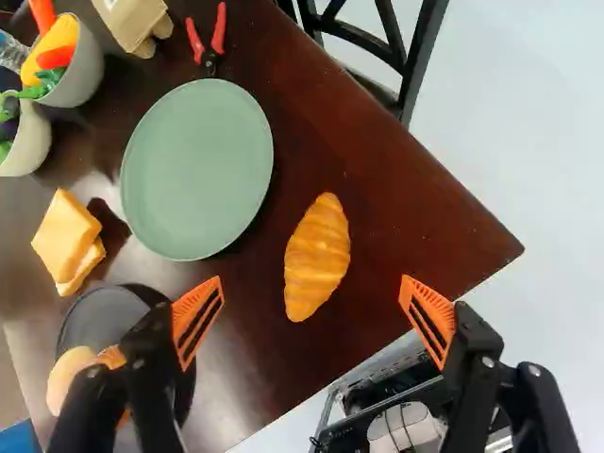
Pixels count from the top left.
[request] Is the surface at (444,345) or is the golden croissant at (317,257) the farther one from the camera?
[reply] golden croissant at (317,257)
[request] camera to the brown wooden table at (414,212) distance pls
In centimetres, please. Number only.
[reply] 24.2
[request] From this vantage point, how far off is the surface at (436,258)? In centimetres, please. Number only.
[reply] 23.2
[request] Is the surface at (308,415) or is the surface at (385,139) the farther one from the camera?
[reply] surface at (308,415)
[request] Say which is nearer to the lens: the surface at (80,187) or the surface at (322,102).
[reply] surface at (322,102)
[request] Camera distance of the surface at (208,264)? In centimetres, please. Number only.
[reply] 30.6
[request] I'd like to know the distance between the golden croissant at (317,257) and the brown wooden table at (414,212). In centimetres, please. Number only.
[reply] 11.6
